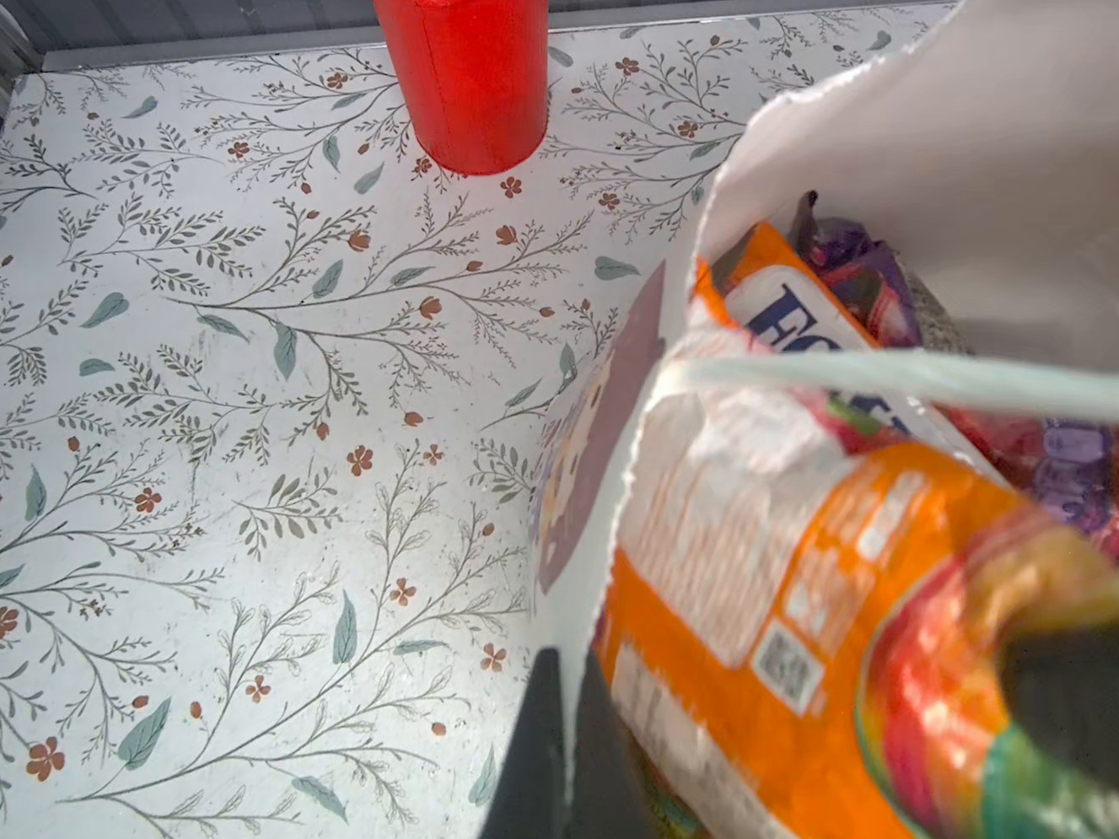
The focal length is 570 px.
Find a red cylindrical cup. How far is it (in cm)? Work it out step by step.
Location: (458, 10)
Edge pixels: (377, 12), (547, 12)
Span in pixels = 547 - 377 = 170 px
Actual span: about 10.1 cm
Depth = focal length * actual span / span in pixels = 570 * 10.1 / 170 = 33.9 cm
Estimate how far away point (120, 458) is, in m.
0.354
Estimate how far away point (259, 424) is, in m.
0.362
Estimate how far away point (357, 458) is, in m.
0.355
